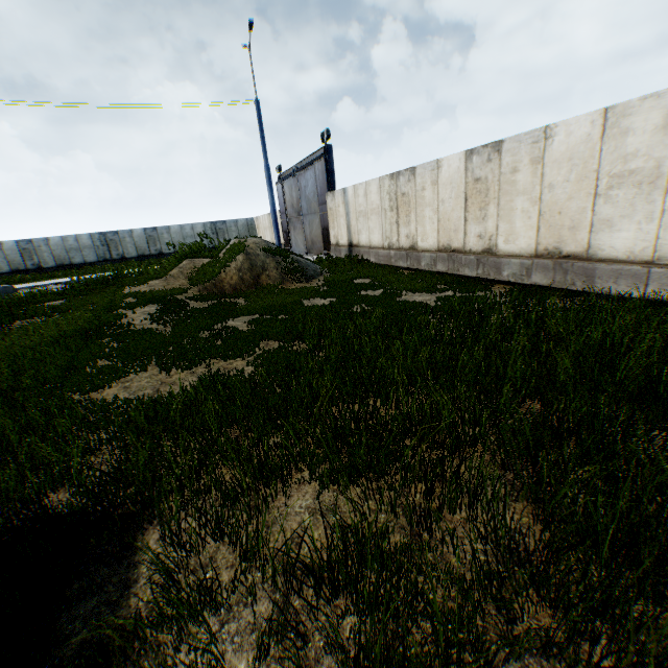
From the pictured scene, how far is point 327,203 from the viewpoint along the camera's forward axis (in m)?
19.5

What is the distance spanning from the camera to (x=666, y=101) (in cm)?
574

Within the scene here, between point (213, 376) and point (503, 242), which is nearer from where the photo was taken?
point (213, 376)

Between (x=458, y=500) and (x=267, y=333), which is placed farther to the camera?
(x=267, y=333)

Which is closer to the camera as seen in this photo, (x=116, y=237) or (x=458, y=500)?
(x=458, y=500)

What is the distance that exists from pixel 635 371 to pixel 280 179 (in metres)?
28.7

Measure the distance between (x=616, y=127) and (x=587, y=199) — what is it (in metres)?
1.32

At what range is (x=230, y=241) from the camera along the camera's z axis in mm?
14852

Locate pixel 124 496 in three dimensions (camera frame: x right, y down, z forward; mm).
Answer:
(-1894, 1469, 3023)

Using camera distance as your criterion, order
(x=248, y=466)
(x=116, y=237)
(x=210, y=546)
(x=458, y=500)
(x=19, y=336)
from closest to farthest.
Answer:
(x=210, y=546), (x=458, y=500), (x=248, y=466), (x=19, y=336), (x=116, y=237)

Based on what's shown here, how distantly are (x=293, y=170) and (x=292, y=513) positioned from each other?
24609 millimetres

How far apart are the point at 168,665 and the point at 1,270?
44.1 m

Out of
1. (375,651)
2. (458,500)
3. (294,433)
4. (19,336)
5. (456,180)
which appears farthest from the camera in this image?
(456,180)

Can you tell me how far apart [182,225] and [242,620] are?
4106 centimetres

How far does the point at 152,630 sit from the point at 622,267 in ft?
29.7

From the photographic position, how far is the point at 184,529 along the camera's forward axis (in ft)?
8.09

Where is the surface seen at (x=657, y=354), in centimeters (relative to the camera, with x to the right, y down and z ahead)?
(398, 25, 411)

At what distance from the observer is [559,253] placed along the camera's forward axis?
7934 millimetres

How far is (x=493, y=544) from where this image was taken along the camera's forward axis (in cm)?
233

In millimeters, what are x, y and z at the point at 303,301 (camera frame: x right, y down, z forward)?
(-957, -1022, 10383)

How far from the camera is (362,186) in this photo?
15.5 meters

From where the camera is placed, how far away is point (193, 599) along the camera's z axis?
6.51 ft

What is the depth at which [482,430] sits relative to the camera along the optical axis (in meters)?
3.11
